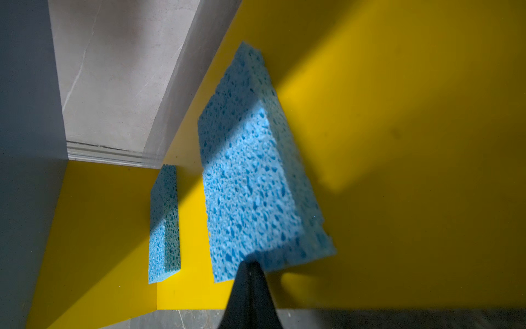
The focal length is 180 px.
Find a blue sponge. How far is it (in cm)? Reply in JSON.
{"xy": [265, 218], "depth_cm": 8.3}
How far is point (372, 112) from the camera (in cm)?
6.5
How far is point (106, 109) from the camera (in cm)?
47.7
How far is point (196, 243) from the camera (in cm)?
17.0
